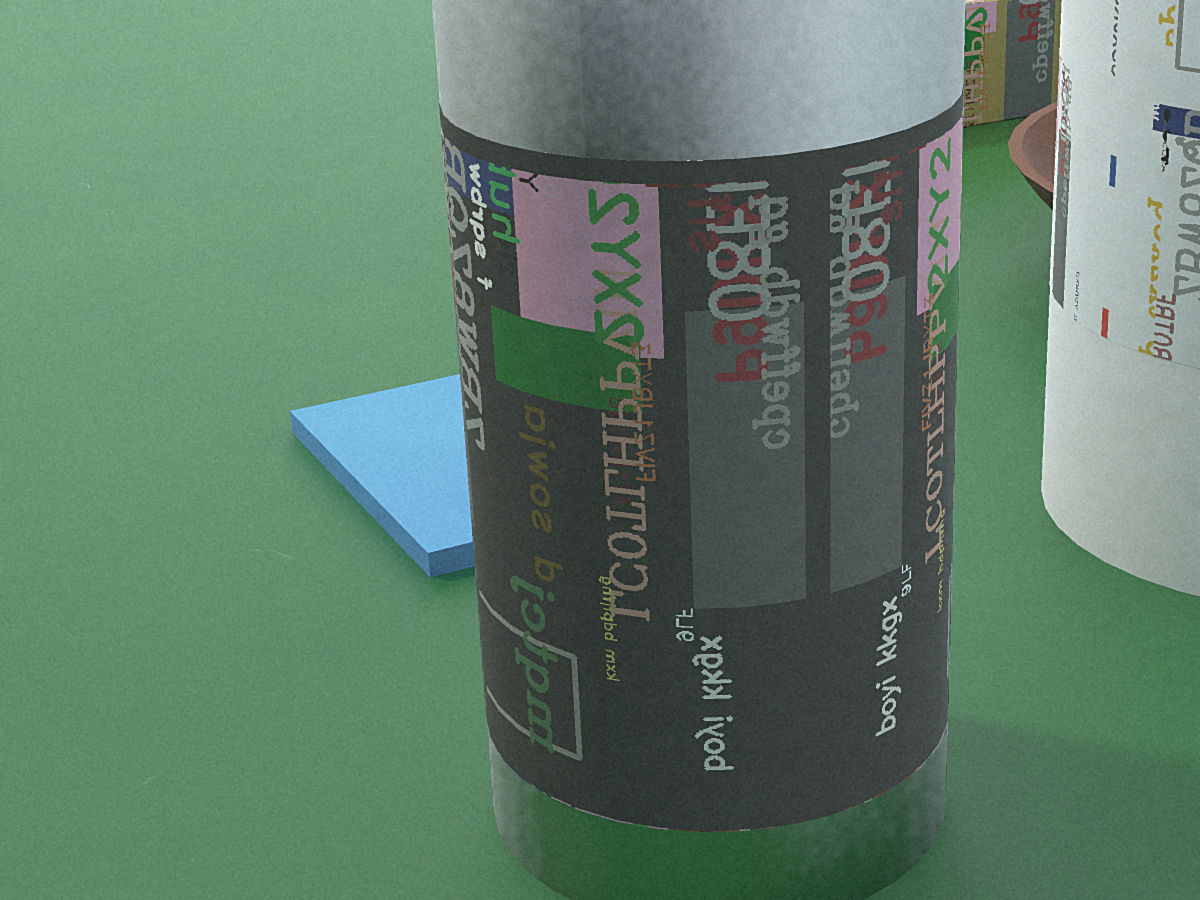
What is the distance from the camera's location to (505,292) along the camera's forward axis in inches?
9.80

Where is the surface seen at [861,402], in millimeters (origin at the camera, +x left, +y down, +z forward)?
(-31, -6, 248)

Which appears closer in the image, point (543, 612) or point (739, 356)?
point (739, 356)

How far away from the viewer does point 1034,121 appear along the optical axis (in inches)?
20.23

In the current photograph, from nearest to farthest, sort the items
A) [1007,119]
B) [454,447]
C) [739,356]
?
[739,356], [454,447], [1007,119]

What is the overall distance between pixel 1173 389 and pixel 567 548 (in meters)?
0.128

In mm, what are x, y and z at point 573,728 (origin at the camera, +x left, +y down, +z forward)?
(3, 35, 267)

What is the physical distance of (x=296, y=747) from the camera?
0.318 metres

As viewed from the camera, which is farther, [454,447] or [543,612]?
[454,447]

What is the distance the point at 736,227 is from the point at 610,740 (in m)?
0.070

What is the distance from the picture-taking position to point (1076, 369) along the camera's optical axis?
0.358m

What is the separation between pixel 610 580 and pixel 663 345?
32mm

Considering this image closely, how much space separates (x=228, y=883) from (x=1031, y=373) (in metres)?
0.222

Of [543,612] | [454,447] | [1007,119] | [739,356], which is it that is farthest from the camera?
[1007,119]

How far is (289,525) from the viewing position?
389mm

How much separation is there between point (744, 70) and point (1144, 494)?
0.495 feet

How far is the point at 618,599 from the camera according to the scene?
10.07 inches

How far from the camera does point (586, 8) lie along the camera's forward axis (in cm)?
22.7

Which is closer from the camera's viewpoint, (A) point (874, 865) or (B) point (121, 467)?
(A) point (874, 865)

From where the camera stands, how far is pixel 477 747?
316 millimetres

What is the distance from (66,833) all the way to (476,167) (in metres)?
0.119

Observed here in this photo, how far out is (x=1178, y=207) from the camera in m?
0.327

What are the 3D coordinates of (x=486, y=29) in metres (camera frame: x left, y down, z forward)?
(0.013, -0.047, 0.237)
